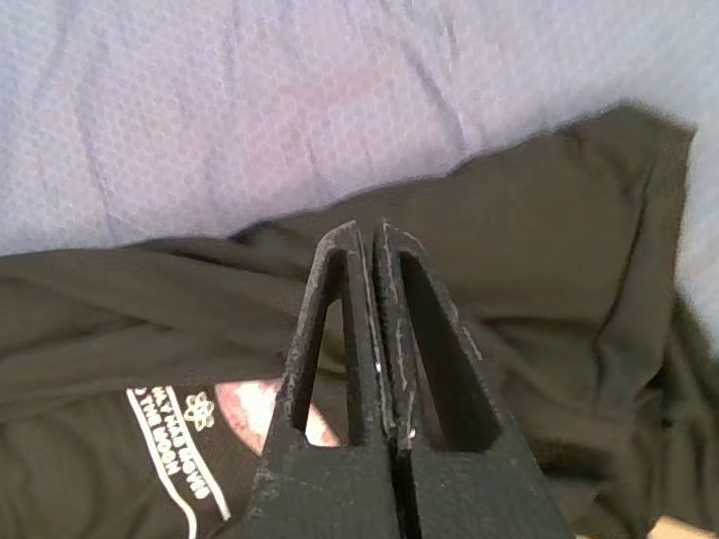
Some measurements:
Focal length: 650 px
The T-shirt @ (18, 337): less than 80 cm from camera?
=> yes
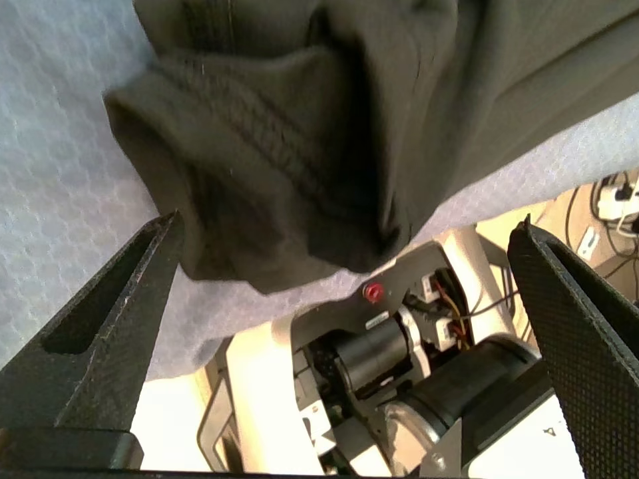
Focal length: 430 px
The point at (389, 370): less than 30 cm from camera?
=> no
